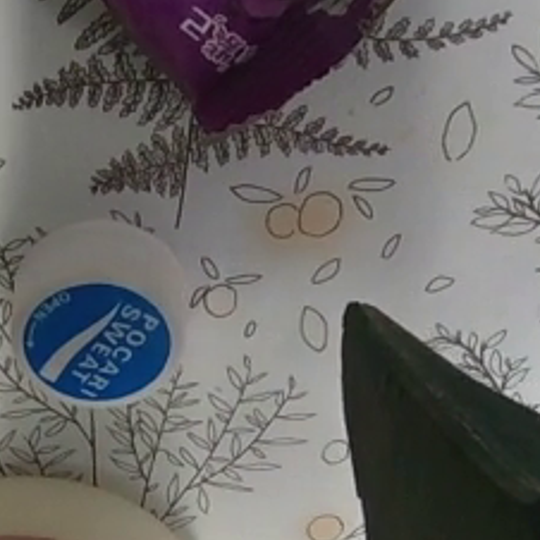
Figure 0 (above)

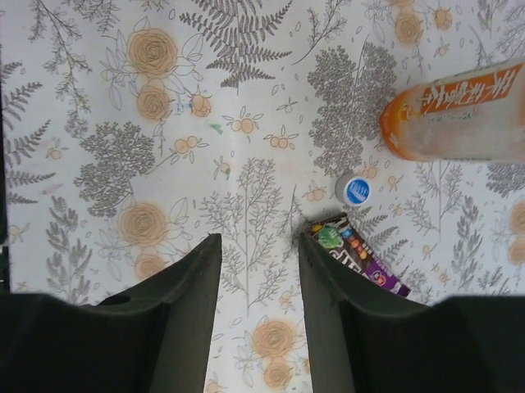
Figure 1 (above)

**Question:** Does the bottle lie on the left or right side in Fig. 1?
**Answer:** right

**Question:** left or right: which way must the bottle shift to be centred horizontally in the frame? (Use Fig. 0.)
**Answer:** right

